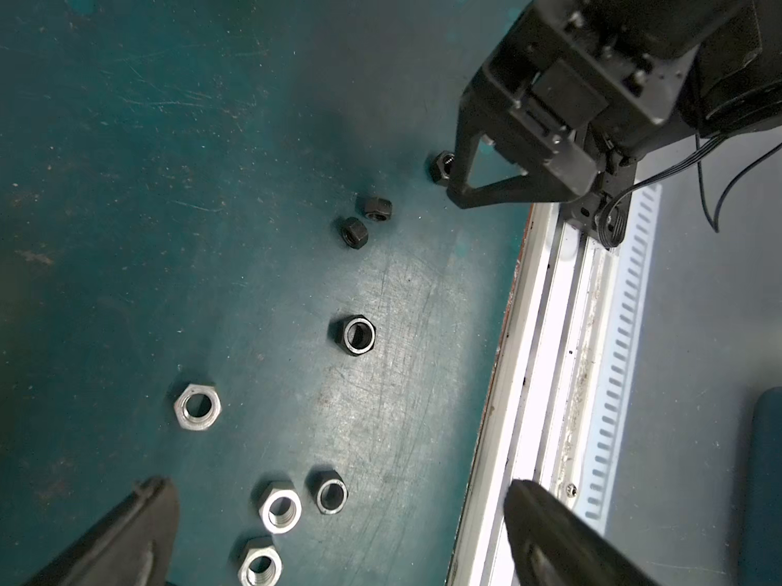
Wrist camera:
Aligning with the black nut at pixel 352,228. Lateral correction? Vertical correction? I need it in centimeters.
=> To face the black nut at pixel 352,228 head-on, the hand should translate 0.7 centimetres to the right and 2.6 centimetres up.
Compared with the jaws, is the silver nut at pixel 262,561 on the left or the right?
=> Relative to my fingers, the silver nut at pixel 262,561 is on my left.
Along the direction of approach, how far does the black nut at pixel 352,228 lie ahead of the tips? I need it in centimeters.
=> The axial distance from the jaws to the black nut at pixel 352,228 is 15.9 centimetres.
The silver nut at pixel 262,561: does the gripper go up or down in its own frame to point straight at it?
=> To aim directly at the silver nut at pixel 262,561, the end effector must shift, in its own frame, down.
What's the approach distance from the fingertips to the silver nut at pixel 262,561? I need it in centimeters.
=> Depth-wise, along the approach, the silver nut at pixel 262,561 lies in front of the fingers by 6.0 centimetres.
